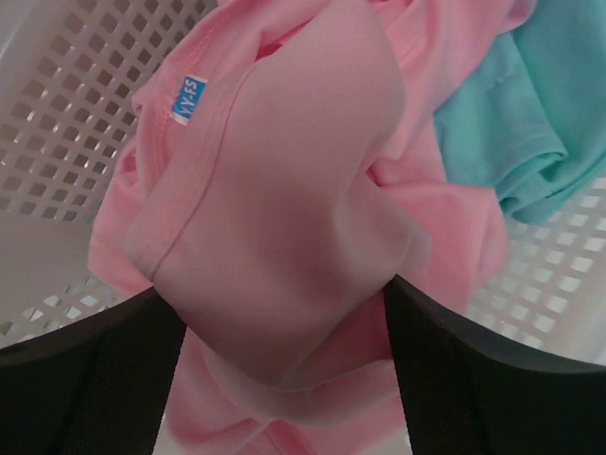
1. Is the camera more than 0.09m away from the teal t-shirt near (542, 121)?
Yes.
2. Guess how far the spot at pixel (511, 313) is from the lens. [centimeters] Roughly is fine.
18cm.
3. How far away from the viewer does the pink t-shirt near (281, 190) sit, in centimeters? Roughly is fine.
11cm.
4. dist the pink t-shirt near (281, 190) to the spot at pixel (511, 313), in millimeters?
138mm.
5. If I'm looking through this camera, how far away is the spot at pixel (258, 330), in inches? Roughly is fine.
4in.
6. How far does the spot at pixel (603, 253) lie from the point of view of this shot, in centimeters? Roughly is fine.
16cm.
